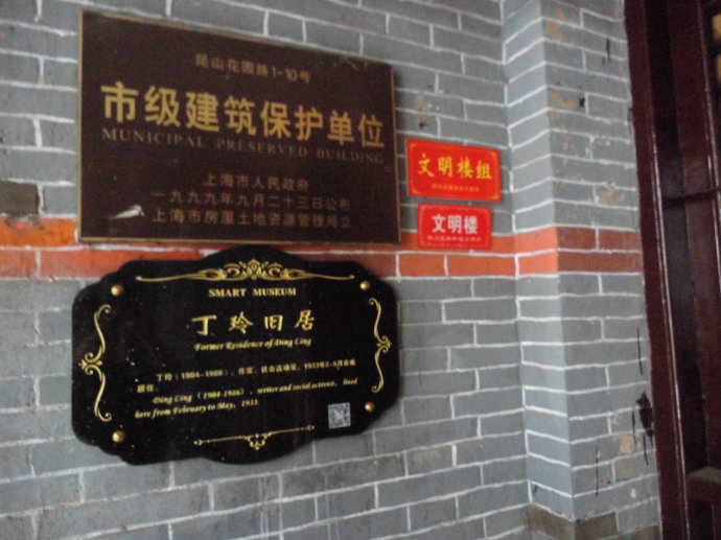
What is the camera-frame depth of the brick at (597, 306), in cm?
124.0
